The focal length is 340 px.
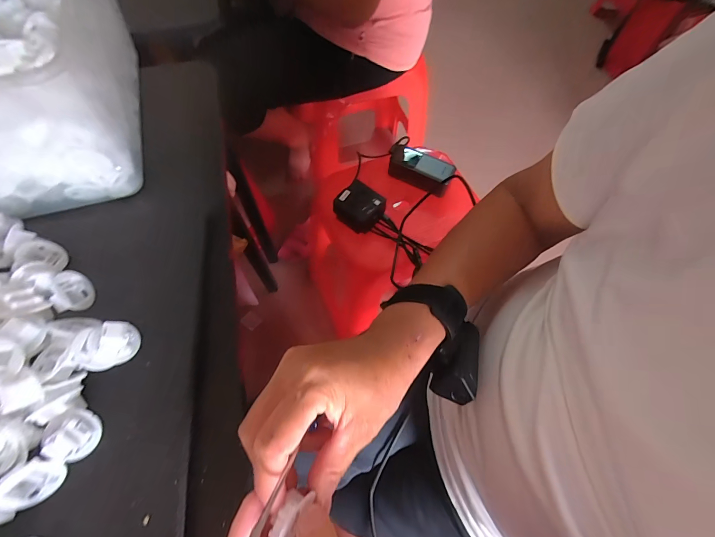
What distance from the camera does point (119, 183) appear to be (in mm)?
338

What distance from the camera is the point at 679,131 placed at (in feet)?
0.612

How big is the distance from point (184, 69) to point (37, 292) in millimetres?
316

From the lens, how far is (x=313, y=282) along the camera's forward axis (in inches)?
44.22

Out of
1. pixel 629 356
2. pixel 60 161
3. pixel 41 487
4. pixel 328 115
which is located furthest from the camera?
pixel 328 115

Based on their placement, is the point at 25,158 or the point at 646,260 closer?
the point at 646,260

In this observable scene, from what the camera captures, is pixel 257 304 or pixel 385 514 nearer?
pixel 385 514

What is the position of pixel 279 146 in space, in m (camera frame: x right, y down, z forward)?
(-0.237, -0.367, 1.023)

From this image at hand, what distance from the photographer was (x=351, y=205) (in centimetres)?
63.0

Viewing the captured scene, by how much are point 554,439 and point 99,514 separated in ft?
0.995

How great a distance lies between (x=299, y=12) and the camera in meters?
0.658

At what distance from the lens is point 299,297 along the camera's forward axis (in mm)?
1111

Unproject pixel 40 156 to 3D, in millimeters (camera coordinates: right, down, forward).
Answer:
(-260, -92, 278)

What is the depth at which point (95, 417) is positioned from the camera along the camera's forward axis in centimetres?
24.4

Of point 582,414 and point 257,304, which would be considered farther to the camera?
point 257,304

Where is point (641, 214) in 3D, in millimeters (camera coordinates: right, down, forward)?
(174, -33, 207)

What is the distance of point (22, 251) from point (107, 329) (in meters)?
0.114

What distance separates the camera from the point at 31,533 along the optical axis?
8.59 inches

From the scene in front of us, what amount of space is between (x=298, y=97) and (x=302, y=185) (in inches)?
13.31

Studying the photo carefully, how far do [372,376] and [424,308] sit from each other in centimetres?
7.1

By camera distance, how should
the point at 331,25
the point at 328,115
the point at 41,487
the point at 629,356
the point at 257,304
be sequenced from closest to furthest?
1. the point at 629,356
2. the point at 41,487
3. the point at 331,25
4. the point at 257,304
5. the point at 328,115

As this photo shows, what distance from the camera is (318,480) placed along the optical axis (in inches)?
7.90

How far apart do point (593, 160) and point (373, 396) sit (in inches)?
8.72
